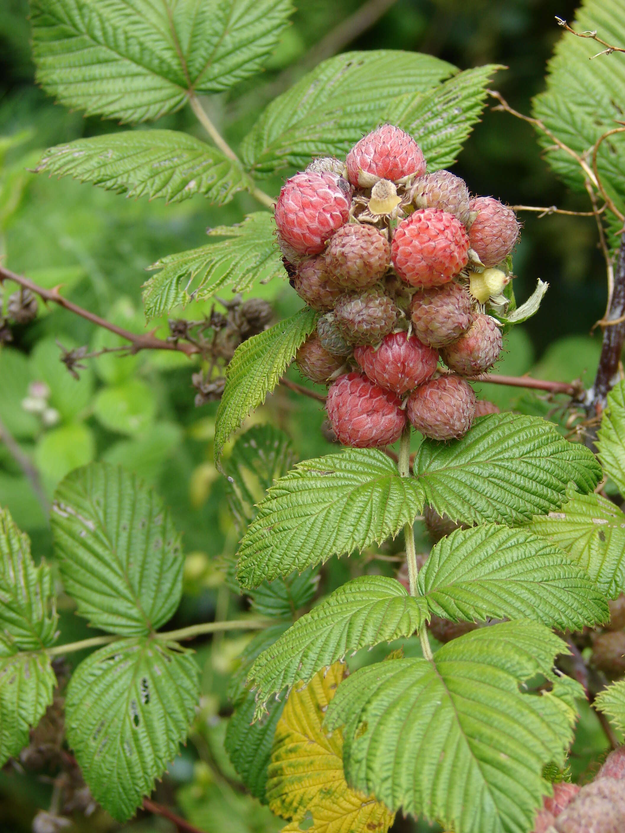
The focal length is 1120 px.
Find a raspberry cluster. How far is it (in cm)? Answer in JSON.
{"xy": [395, 287], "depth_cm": 20.6}
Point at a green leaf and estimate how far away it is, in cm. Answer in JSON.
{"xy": [148, 165], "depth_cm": 24.7}
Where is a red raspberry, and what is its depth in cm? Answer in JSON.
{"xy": [384, 157], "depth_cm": 20.3}
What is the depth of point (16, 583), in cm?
25.1
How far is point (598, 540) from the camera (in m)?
0.215
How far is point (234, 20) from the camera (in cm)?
27.7
